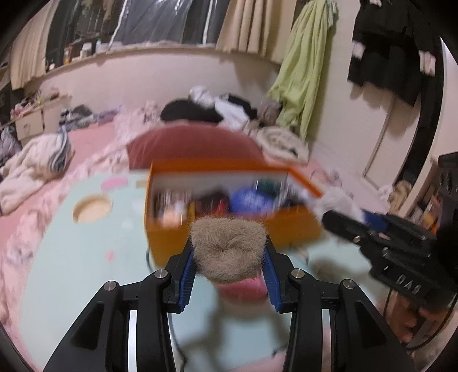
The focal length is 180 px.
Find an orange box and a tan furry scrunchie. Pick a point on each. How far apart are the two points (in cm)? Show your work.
Orange box: pixel (294, 225), depth ≈ 20.1 cm
Tan furry scrunchie: pixel (228, 245), depth ≈ 10.4 cm
Offset across the image ≈ 8.1 cm
Depth offset = 20.1 − 10.4 = 9.7 cm
Straight-line distance = √(offset across the image² + depth offset²) = √(8.1² + 9.7²) = 12.6 cm
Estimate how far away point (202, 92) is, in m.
1.001
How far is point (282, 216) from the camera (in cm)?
18.1
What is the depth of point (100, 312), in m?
0.046
